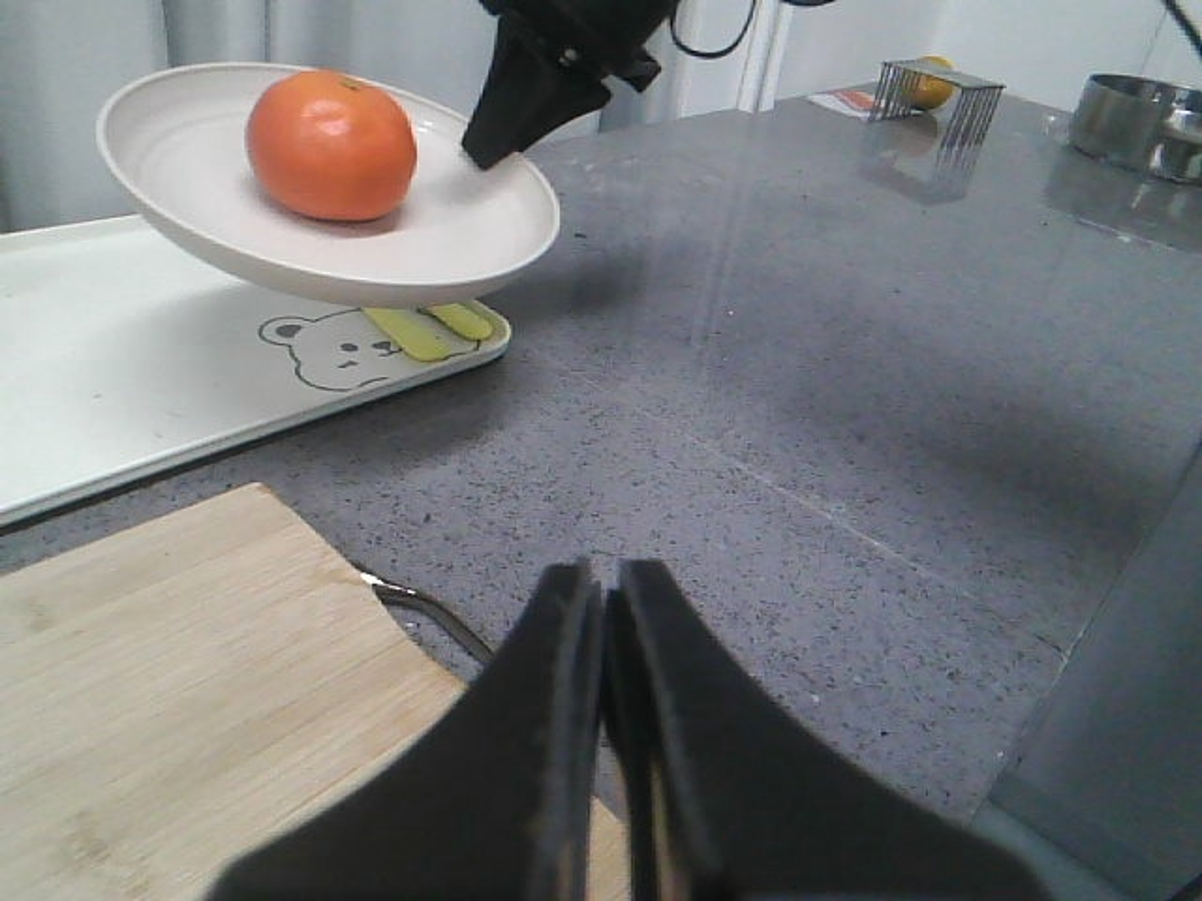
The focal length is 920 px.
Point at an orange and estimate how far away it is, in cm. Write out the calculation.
Position in the image: (331, 149)
Edge pixels: (308, 215), (353, 80)
Apparent size = √((353 − 308)² + (215 − 80)²) = 142 px
Real size ≈ 6.2 cm
Distance = focal length × real size ÷ apparent size = 920 × 6.2 ÷ 142 = 40.2 cm
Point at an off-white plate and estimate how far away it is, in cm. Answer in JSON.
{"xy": [470, 226], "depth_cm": 46.4}
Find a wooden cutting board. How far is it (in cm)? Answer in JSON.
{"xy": [207, 676], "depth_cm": 31.2}
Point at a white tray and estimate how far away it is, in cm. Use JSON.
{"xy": [147, 361], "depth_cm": 49.0}
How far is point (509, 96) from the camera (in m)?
0.465
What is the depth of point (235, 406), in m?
0.466
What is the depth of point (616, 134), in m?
1.010
